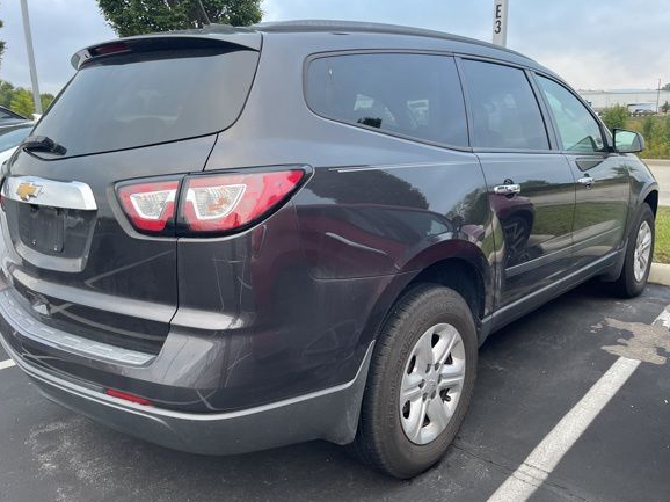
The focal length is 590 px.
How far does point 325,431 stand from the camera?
2.14 m

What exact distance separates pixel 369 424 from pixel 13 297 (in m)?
1.58

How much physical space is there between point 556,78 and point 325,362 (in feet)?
9.44

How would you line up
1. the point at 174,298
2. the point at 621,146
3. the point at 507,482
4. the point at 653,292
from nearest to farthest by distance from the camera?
the point at 174,298 → the point at 507,482 → the point at 621,146 → the point at 653,292

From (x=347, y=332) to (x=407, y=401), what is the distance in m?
0.53

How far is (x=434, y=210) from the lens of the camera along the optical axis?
7.77ft

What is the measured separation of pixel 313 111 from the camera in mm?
2065

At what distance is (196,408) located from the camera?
5.99 feet

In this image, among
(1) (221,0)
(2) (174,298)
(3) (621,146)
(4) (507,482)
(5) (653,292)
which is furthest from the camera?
(1) (221,0)

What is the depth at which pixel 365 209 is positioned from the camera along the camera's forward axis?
2.07m

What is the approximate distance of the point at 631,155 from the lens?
180 inches

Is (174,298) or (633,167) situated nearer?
(174,298)

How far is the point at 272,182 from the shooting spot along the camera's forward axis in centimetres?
183

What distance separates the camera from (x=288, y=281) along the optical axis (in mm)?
1853

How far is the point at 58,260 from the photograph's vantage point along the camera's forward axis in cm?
215

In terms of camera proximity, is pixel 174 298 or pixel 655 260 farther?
pixel 655 260

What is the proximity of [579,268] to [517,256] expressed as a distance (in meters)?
1.02

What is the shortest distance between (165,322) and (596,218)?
3065mm

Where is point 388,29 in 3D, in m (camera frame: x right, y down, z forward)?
(0.24, -1.00, 2.69)

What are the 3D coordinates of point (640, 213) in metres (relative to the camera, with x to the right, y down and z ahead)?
(2.37, -0.29, 4.65)

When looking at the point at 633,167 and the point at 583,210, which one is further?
the point at 633,167

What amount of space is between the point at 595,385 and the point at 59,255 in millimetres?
2838

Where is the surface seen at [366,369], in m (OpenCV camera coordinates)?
(0.12, 0.43, 2.17)
